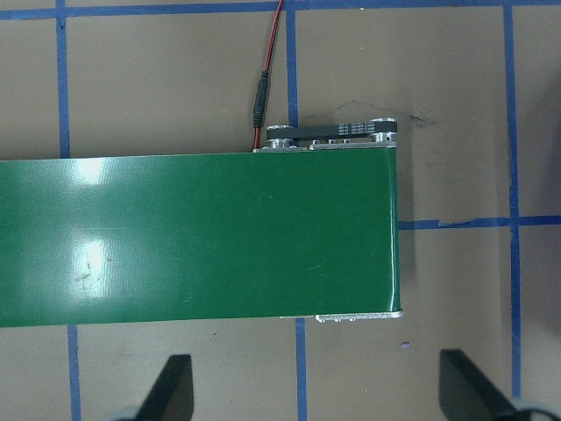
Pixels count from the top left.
[INFO] the point at (536, 310) camera range: 44.5 cm
[INFO] distance from camera to the point at (442, 363): 14.3 cm
[INFO] 3D distance between the point at (193, 28) and the point at (442, 363): 40.4 cm
